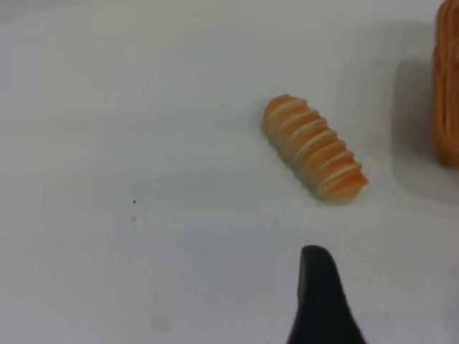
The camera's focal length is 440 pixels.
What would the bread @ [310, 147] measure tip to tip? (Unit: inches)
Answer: 5.8 inches
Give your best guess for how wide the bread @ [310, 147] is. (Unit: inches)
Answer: 2.4 inches
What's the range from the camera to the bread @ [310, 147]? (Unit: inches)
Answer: 18.7 inches
